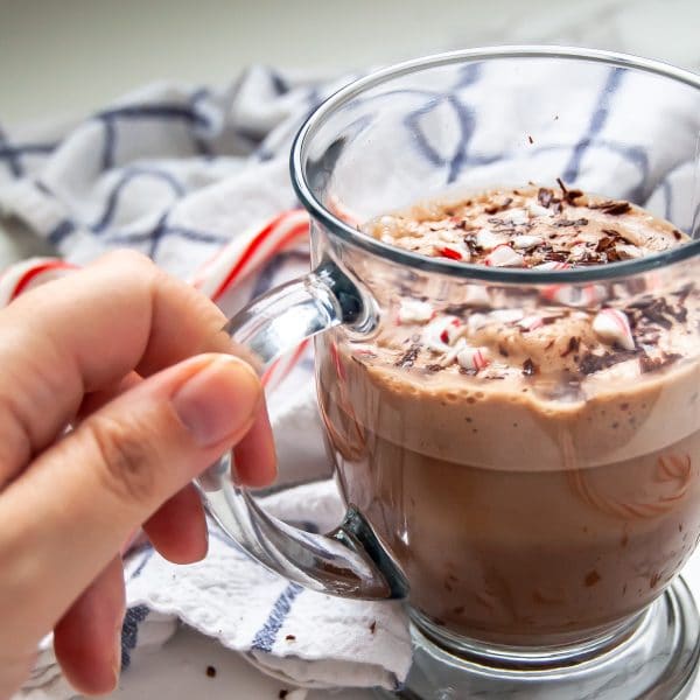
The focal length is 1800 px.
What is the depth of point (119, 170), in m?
0.548
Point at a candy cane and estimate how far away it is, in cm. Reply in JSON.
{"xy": [251, 252], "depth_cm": 46.9}
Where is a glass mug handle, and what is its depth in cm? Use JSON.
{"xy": [236, 505], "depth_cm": 33.7}
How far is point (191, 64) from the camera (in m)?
0.632
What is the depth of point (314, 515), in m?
0.413
